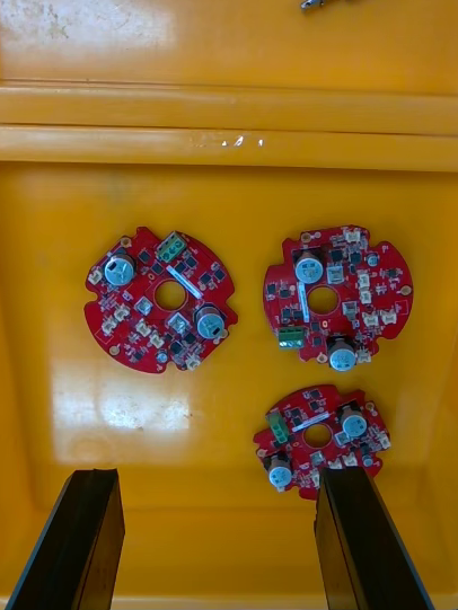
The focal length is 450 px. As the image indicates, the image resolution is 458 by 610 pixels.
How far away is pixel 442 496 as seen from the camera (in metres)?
0.328

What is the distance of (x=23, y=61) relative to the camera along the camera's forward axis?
0.225 metres

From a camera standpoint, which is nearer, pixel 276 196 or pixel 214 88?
pixel 214 88

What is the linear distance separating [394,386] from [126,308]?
7.55 inches

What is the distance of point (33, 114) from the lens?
178mm

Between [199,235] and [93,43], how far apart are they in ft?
0.389

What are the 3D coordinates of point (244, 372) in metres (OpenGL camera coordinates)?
(0.010, -0.046, -0.308)

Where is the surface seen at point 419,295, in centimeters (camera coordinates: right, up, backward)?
(12.3, 0.6, -28.8)

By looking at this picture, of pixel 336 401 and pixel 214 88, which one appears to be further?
pixel 336 401

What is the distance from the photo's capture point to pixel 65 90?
0.175 m

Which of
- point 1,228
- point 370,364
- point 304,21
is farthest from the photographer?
point 370,364

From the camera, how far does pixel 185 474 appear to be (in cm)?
34.4

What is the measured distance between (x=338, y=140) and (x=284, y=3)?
3.67 inches

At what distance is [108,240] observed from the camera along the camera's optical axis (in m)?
0.266

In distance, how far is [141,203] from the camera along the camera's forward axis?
0.258m

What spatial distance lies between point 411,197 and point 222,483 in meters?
0.245

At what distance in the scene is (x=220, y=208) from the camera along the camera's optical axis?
10.25 inches

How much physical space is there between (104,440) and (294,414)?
0.458 feet

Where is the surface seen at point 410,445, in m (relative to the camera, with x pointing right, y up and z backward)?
(0.135, -0.105, -0.339)

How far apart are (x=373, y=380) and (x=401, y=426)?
1.88 inches

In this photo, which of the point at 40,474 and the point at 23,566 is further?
the point at 40,474

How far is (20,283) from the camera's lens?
27.6cm

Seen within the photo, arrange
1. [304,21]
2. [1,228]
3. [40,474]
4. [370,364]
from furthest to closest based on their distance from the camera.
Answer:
[40,474]
[370,364]
[1,228]
[304,21]
